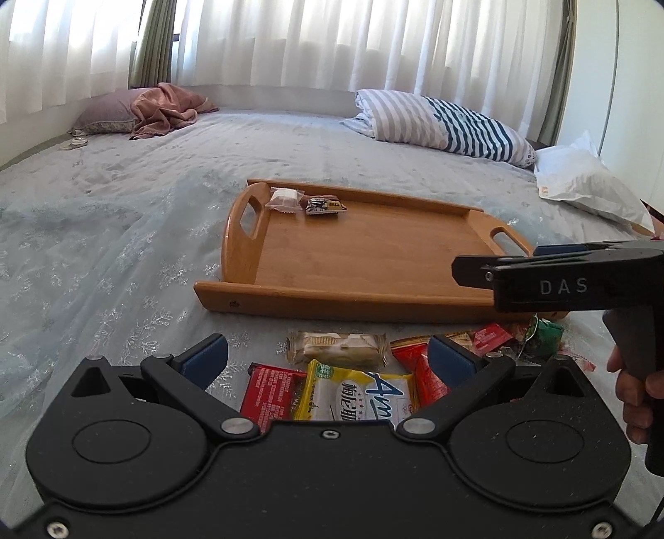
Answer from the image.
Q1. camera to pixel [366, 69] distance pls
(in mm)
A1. ~1381 mm.

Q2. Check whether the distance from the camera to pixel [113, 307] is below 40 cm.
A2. Yes.

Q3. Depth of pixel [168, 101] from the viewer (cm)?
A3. ~99.2 cm.

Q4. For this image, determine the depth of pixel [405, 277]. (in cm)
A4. ~30.0 cm.

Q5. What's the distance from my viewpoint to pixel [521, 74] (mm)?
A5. ~1342 mm.

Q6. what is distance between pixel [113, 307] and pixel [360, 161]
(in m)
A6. ~0.641 m.

